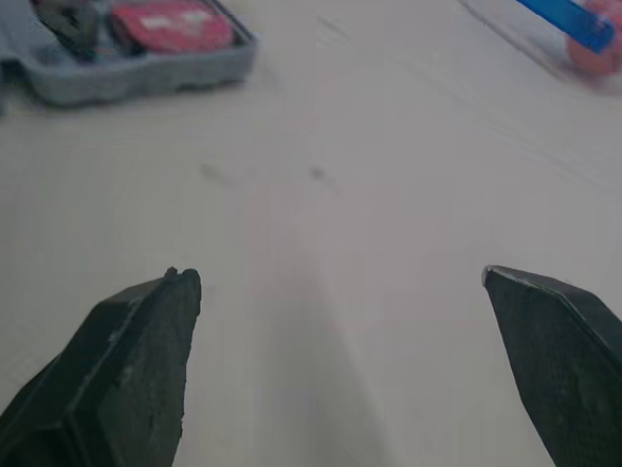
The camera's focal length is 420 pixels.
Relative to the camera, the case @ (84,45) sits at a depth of 19.7 cm.
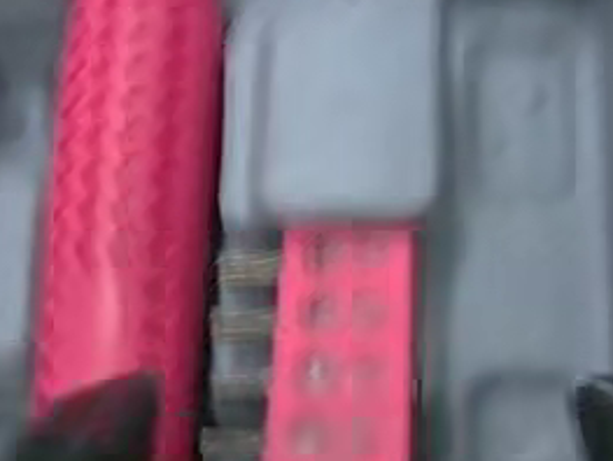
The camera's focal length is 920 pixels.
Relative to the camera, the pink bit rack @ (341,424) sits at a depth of 10.2 cm.
